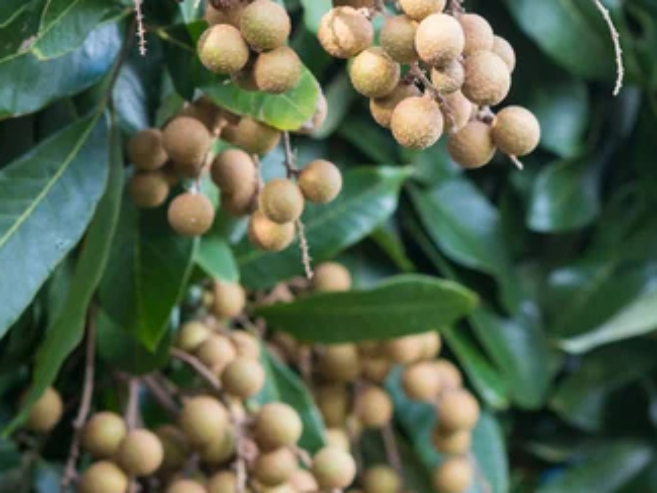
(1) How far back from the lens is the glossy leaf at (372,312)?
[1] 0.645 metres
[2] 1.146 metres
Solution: [2] 1.146 metres
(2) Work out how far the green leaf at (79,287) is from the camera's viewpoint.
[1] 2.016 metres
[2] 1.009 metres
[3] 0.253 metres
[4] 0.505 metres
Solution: [2] 1.009 metres
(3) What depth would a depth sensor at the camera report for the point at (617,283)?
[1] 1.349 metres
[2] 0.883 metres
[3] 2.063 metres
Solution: [1] 1.349 metres
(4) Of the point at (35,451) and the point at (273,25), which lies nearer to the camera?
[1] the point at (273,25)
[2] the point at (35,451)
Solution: [1] the point at (273,25)
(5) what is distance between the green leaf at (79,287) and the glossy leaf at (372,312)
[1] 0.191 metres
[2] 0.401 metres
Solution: [1] 0.191 metres
